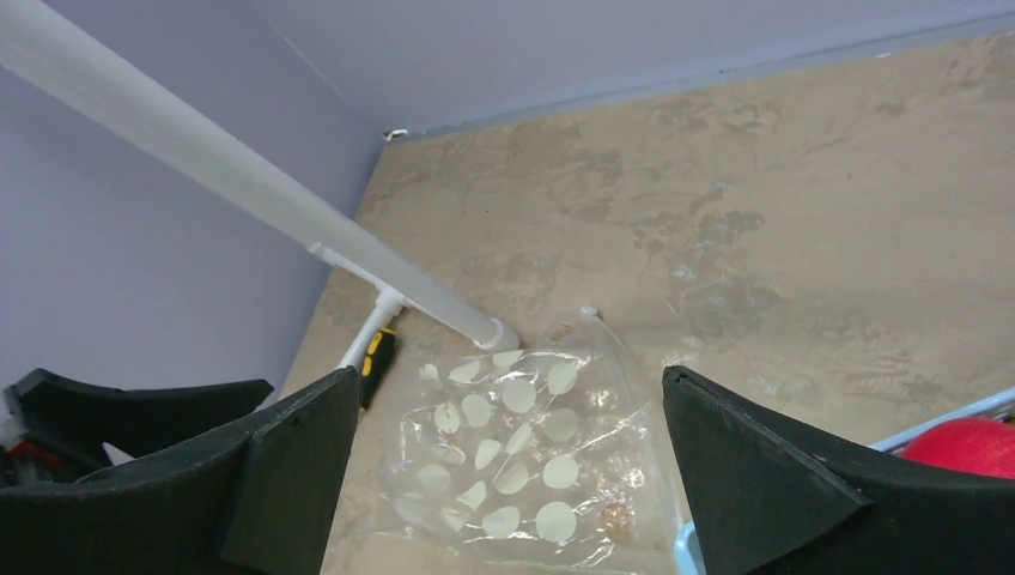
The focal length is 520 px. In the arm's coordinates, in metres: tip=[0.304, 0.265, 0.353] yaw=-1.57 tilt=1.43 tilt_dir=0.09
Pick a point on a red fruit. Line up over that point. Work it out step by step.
Red fruit: pixel (967, 443)
Going straight down, the gripper lands at: (740, 544)
Gap right in the picture ≈ 0.136 m
Gap up in the picture ≈ 0.020 m
Picture right, in the arm's axes = (cos(yaw), sin(yaw)) = (cos(-1.57), sin(-1.57)) = (0.001, -1.000)
Picture up, in the arm's axes = (-sin(yaw), cos(yaw)) = (1.000, 0.001)
Move = gap right × picture right + gap up × picture up = 0.136 × (0.001, -1.000) + 0.020 × (1.000, 0.001) = (0.020, -0.136) m
Target = tip + move = (0.304, 0.265) + (0.020, -0.136) = (0.324, 0.129) m
Distance to move = √(0.020² + (-0.136)²) = 0.137 m
Lined up before the move (within 0.02 m)? 0.137 ≥ 0.02, so no
